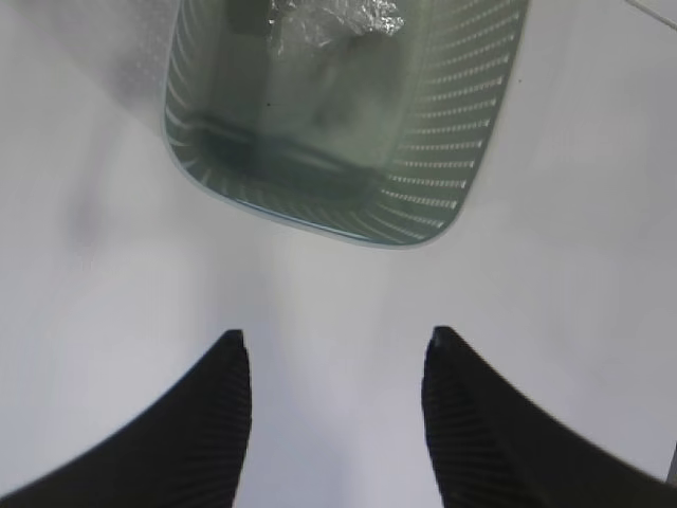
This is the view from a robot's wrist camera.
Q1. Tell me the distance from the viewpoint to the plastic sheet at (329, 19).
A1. 291 mm

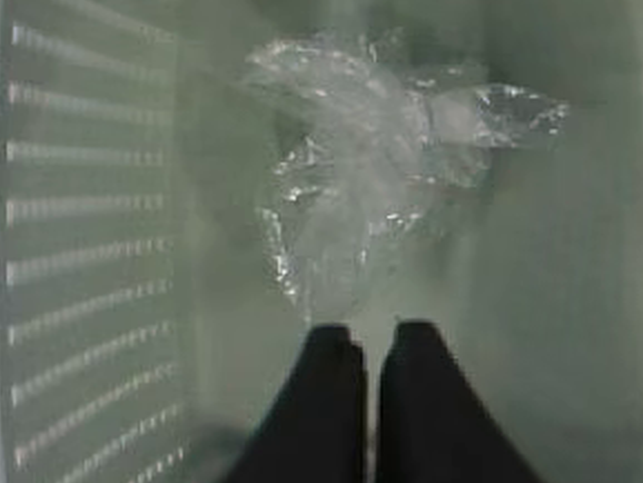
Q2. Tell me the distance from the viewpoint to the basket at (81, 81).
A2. 237 mm

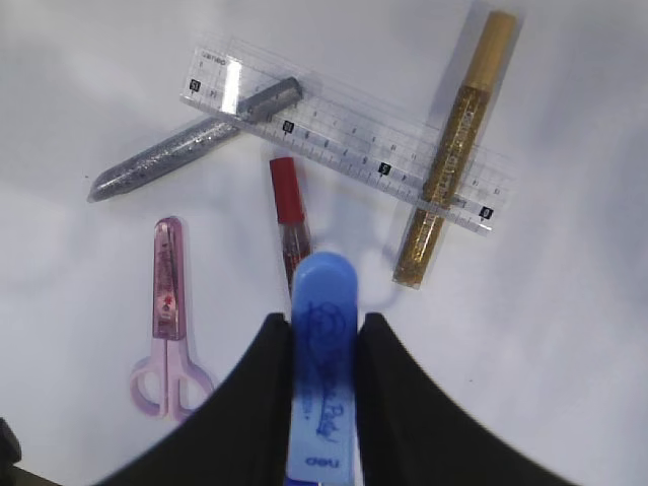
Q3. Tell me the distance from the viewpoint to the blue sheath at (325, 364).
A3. 110 mm

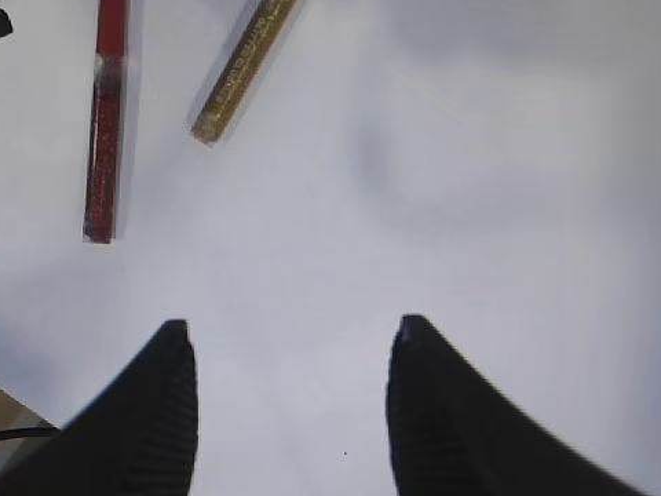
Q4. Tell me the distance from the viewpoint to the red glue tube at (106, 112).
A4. 337 mm

